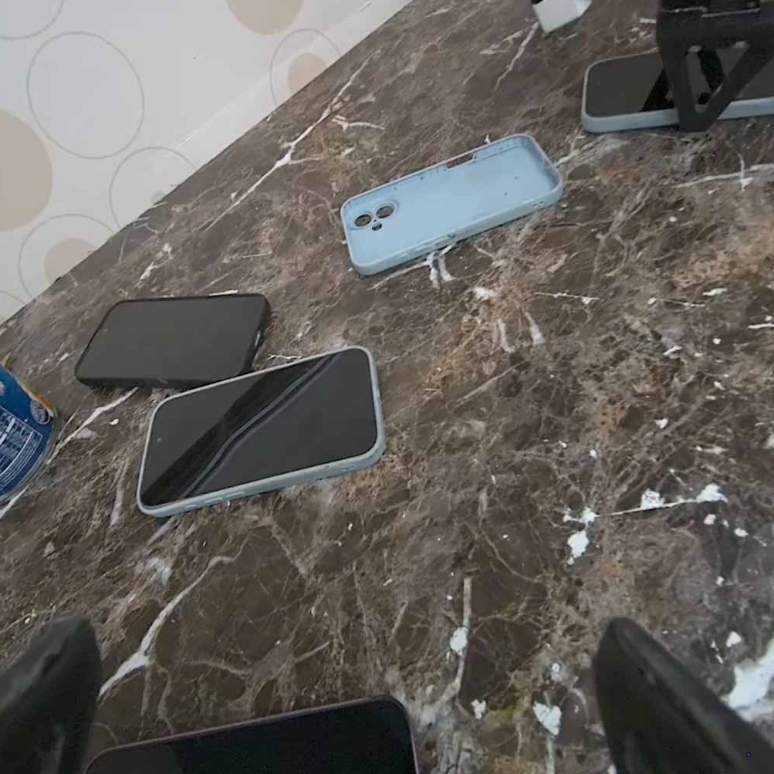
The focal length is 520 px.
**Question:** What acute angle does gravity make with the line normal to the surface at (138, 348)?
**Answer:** 1 deg

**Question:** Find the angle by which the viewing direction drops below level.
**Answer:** 53 deg

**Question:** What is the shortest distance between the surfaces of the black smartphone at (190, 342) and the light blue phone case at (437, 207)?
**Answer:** 66 mm

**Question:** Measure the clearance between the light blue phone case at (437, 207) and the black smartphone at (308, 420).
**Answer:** 70 mm

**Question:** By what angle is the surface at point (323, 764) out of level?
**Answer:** 1 deg

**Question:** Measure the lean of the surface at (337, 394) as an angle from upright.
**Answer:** 87 deg

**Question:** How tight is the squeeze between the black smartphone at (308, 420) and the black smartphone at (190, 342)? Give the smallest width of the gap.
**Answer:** 15 mm

